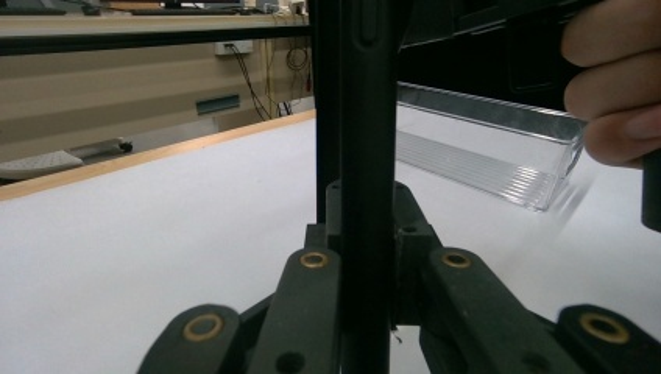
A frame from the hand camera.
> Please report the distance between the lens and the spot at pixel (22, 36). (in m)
0.805 meters
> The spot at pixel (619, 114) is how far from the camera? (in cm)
12.5 centimeters
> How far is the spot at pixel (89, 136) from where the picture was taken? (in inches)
49.6 inches
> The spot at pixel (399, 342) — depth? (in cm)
19.7 centimeters
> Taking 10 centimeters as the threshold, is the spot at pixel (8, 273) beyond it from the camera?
yes
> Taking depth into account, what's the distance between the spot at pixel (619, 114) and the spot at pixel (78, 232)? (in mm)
367 millimeters
